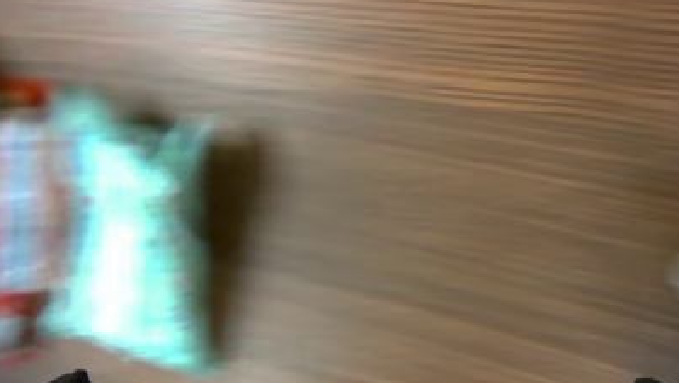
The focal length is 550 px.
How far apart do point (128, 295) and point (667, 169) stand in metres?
0.213

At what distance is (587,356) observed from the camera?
7.99 inches

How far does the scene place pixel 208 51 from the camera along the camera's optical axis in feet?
0.785

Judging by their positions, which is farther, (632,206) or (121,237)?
(121,237)

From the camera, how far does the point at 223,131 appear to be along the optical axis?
0.242 m

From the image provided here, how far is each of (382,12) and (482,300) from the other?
118mm

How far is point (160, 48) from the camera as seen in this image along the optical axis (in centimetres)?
24.7

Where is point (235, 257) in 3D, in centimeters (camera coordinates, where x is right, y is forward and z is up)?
(-4.6, 25.0, -3.0)

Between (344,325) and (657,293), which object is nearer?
(657,293)

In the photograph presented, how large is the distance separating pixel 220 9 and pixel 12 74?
0.122 meters

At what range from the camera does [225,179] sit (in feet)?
0.805

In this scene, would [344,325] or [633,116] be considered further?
[344,325]

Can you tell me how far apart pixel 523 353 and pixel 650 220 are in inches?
2.70

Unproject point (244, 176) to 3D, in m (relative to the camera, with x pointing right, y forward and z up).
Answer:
(-0.041, 0.242, 0.007)

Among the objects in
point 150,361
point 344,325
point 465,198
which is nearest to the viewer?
point 465,198

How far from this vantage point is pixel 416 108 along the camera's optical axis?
0.212 meters

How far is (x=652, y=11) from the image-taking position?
0.592ft

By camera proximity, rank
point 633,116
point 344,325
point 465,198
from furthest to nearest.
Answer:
point 344,325 → point 465,198 → point 633,116

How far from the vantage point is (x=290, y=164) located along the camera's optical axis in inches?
9.20

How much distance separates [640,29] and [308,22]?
12.1 centimetres

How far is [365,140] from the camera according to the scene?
0.725ft

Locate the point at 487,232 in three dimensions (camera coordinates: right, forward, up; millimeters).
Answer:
(57, 209, -16)

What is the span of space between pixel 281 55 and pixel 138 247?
0.097m
